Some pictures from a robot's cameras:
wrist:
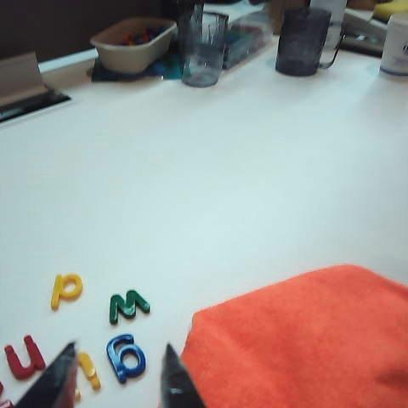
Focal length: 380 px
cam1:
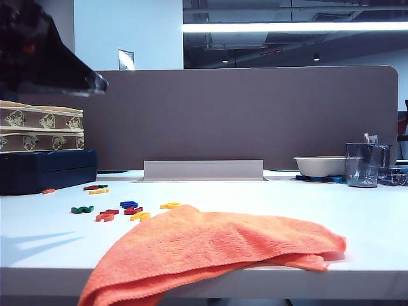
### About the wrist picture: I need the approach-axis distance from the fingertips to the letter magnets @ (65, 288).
181 mm.

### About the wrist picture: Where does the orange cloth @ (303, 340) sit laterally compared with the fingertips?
Right: 106 mm.

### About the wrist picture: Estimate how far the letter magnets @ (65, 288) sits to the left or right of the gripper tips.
Left: 68 mm.

